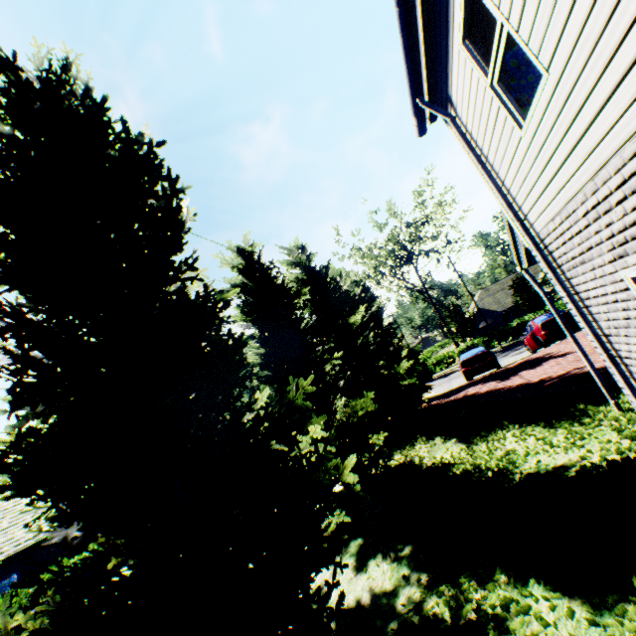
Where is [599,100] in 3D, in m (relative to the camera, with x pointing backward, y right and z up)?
(-2.57, 2.27, 1.75)

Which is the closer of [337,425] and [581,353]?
[581,353]

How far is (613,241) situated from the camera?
3.33 m

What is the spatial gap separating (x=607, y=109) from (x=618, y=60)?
393 millimetres

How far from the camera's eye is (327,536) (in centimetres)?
479

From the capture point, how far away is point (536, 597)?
11.8ft

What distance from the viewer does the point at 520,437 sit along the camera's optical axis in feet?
23.8

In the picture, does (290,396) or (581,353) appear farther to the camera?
(581,353)

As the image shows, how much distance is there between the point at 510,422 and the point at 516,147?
6.83 meters

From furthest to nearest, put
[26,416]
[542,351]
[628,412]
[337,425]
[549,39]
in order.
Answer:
[542,351], [337,425], [628,412], [26,416], [549,39]

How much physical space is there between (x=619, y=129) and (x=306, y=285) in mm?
13762

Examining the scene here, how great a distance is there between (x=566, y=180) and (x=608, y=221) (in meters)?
0.65

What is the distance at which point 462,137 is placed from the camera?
5480 mm

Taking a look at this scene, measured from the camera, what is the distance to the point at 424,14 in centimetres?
437

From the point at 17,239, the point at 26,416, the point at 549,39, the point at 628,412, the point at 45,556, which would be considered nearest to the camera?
the point at 549,39

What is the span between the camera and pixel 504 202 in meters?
5.21

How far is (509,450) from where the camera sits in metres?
7.09

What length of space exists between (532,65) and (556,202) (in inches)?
135

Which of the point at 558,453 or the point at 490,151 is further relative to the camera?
the point at 558,453

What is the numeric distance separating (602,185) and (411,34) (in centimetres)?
346

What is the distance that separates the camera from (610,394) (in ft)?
19.4

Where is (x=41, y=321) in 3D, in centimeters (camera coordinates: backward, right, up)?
(-575, -500, -6)

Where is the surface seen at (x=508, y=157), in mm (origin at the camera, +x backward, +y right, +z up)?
(-4531, 2712, 2287)
